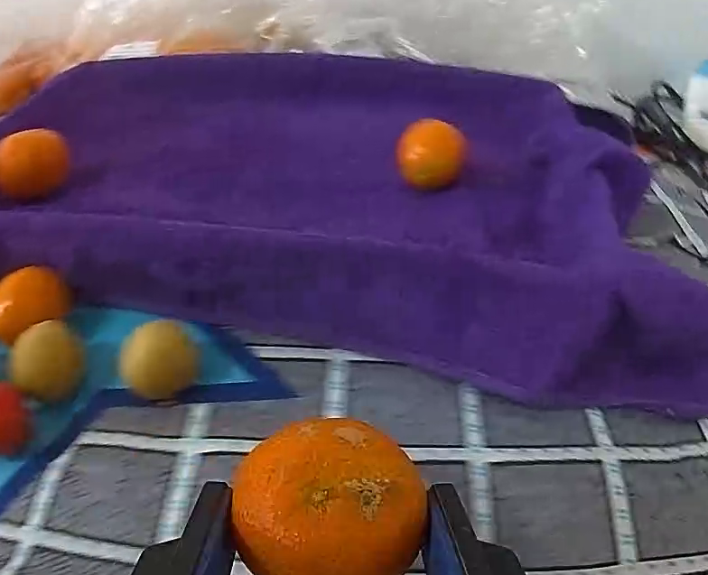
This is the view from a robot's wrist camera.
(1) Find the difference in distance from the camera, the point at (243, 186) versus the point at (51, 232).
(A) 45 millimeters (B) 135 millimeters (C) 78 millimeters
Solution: C
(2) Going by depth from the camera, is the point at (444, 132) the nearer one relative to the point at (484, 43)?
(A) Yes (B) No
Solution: A
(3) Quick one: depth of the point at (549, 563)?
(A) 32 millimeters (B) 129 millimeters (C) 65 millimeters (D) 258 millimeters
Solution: B
